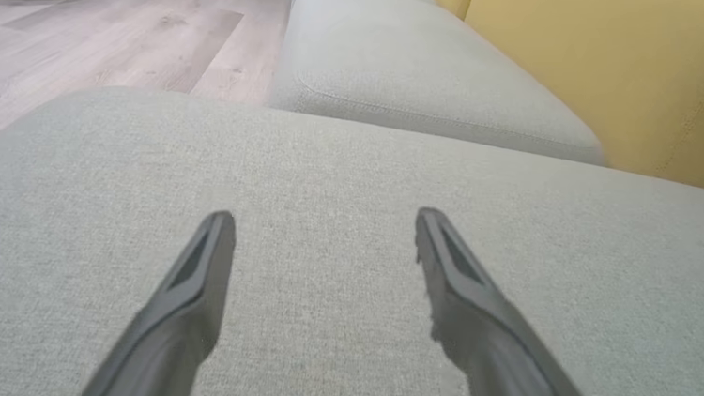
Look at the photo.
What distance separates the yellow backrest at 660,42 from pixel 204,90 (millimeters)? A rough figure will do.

approximately 1112 mm

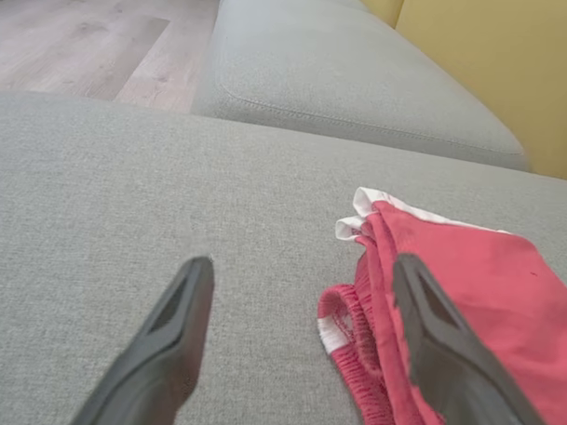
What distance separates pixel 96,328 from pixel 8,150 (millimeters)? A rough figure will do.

approximately 199 mm

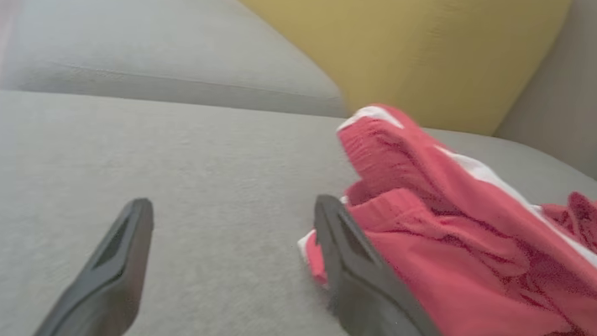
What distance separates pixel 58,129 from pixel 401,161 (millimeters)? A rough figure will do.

approximately 246 mm

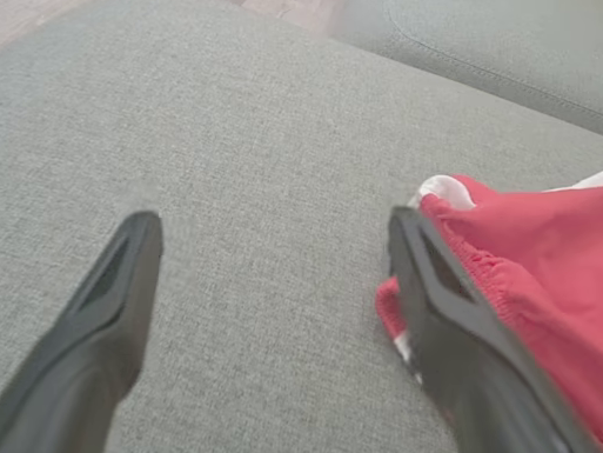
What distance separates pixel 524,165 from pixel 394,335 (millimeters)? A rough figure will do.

approximately 205 mm

